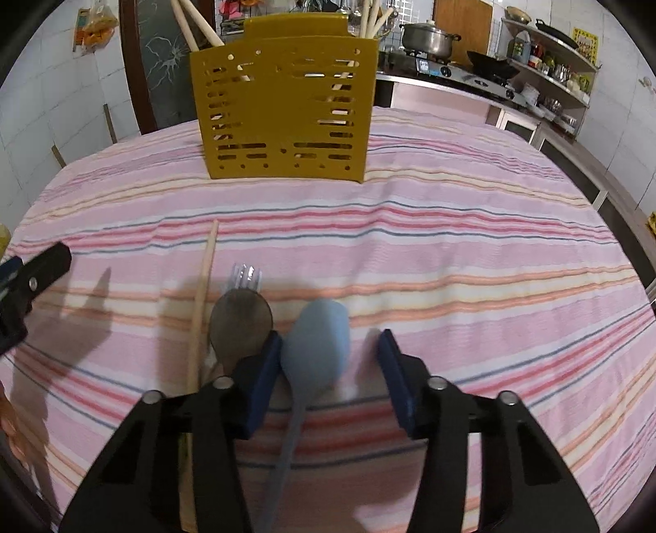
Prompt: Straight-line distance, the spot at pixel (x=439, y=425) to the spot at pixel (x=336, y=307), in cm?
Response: 9.0

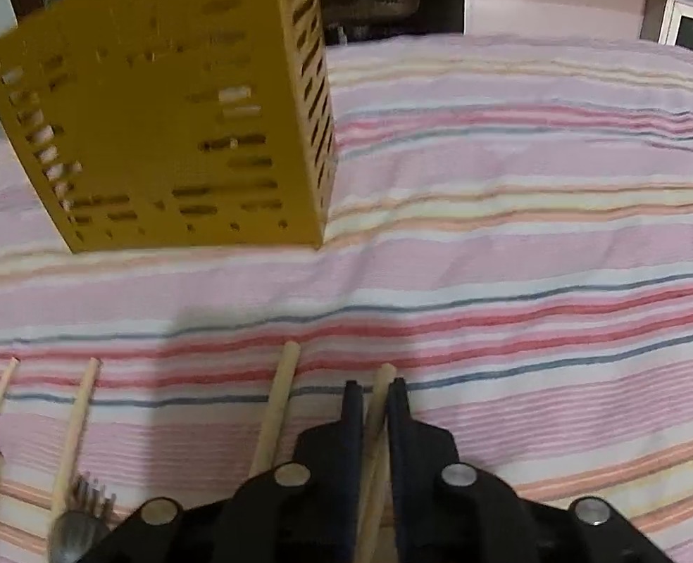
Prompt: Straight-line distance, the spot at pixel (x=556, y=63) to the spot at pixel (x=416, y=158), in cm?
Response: 17.4

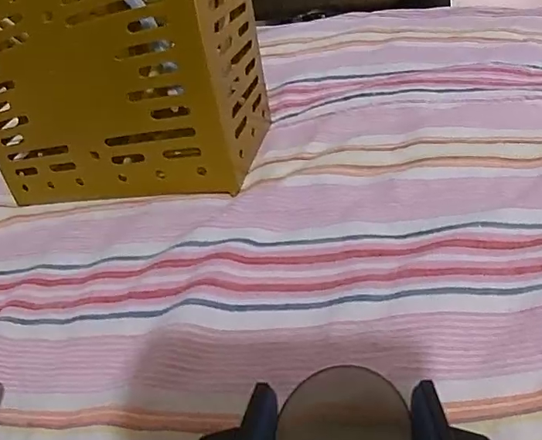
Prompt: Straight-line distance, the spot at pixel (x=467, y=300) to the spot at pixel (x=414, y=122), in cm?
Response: 11.7

